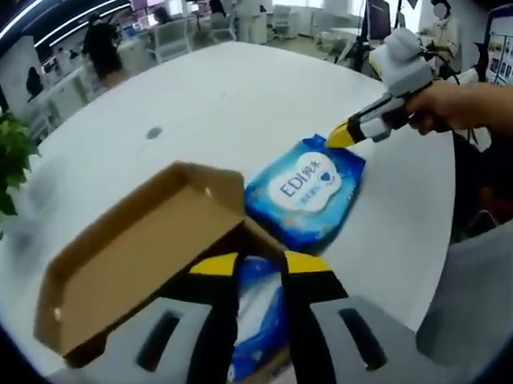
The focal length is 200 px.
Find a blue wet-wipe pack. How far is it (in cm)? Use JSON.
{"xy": [300, 198], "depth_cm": 22.8}
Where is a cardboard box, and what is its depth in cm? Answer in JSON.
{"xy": [185, 217], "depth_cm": 23.7}
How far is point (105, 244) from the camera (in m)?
0.20
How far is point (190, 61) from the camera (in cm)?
73.0
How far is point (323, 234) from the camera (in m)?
0.20
